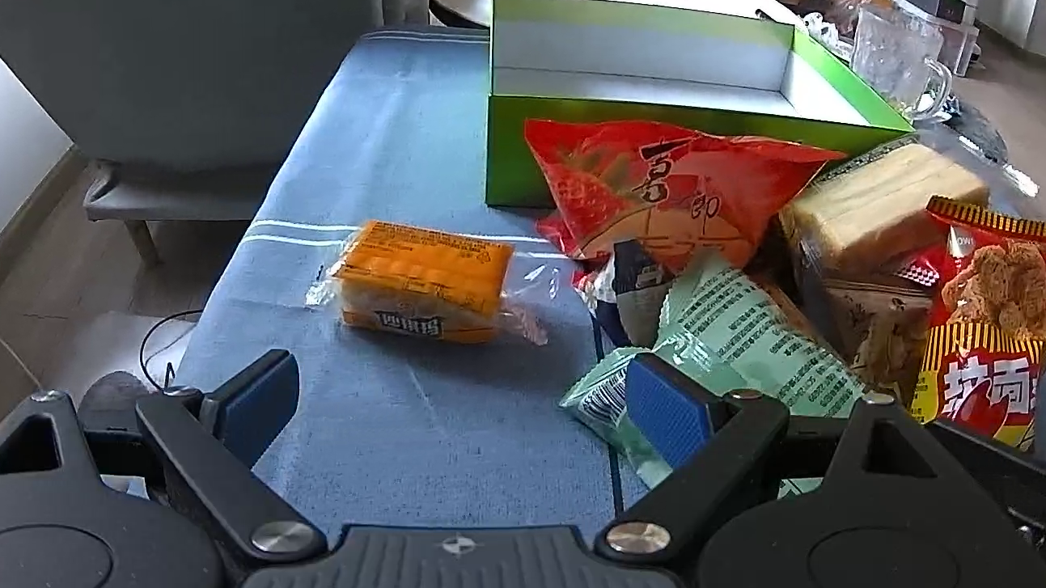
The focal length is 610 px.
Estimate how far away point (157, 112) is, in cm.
80.2
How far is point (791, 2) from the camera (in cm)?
214.0
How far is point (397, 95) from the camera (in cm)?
46.9
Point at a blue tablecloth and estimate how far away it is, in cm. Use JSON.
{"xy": [395, 131], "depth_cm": 42.2}
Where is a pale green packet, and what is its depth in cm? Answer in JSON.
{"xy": [726, 333], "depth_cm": 19.3}
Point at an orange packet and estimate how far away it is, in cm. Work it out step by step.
Position in the image: (427, 281)
Edges: (333, 269), (500, 297)
Apparent size = √((500 − 333)² + (297 − 269)²) = 169 px
Physical size ≈ 7.1 cm
Depth = focal length × physical size / apparent size = 610 × 7.1 / 169 = 25.6 cm
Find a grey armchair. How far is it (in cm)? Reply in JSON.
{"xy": [192, 2], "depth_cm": 61.6}
